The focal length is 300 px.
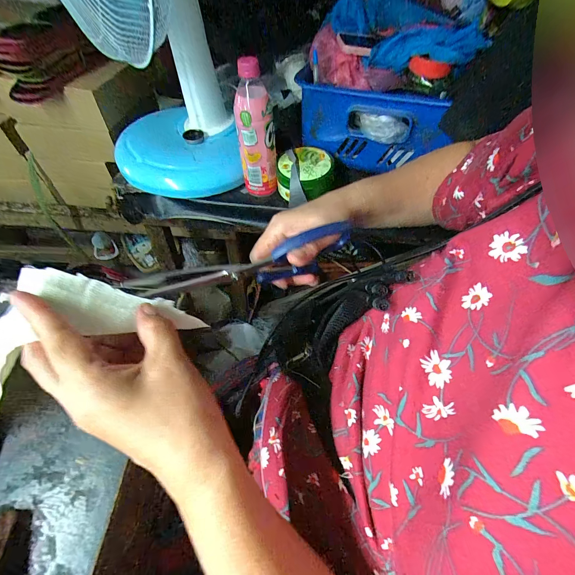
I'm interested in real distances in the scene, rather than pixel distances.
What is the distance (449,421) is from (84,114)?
778 millimetres

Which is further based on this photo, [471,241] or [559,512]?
[471,241]

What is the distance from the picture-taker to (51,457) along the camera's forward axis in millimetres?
224

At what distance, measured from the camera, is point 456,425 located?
169mm

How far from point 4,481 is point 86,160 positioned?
0.697 meters

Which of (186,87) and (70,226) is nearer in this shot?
(186,87)

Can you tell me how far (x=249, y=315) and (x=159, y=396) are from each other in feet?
0.707

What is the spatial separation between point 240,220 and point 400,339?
1.416 feet

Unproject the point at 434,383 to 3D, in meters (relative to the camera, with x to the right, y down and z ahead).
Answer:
(0.096, 0.063, 0.195)

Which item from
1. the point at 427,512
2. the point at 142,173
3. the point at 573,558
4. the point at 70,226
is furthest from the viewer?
the point at 70,226

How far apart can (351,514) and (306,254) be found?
0.658 feet

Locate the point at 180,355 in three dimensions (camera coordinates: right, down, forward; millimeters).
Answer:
(-66, 42, 185)

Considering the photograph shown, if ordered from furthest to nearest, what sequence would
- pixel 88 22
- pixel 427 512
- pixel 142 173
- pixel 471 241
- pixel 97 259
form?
1. pixel 97 259
2. pixel 142 173
3. pixel 88 22
4. pixel 471 241
5. pixel 427 512

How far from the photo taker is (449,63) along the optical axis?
45.5 centimetres

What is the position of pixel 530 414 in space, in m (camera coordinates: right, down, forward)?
(0.107, 0.056, 0.132)

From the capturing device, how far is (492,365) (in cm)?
16.8

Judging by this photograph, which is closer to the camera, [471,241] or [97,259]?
[471,241]

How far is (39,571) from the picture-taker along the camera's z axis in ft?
0.612

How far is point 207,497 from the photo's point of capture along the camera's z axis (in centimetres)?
16.0

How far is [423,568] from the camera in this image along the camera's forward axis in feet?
0.494

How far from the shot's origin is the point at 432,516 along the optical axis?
15.4 centimetres

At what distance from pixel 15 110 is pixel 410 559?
940mm

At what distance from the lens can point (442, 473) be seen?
161mm
